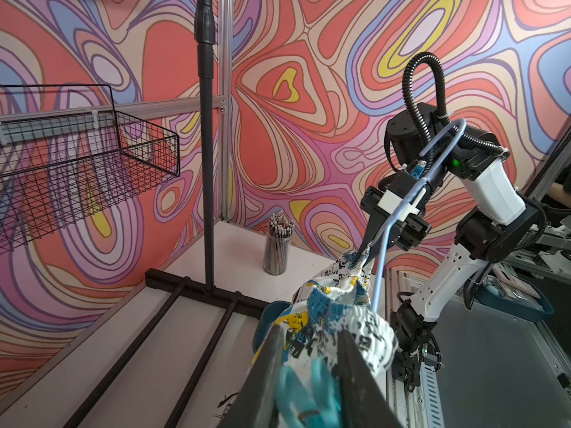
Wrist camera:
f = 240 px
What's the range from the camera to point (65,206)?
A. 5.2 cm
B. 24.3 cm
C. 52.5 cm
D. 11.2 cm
C. 52.5 cm
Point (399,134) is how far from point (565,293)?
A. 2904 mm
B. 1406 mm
B. 1406 mm
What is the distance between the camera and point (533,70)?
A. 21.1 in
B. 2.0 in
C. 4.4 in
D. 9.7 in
A. 21.1 in
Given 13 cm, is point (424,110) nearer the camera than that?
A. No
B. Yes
A. No
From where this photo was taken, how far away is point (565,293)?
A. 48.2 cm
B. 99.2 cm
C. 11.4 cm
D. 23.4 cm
B. 99.2 cm
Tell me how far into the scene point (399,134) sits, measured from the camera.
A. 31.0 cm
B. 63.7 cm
A. 31.0 cm
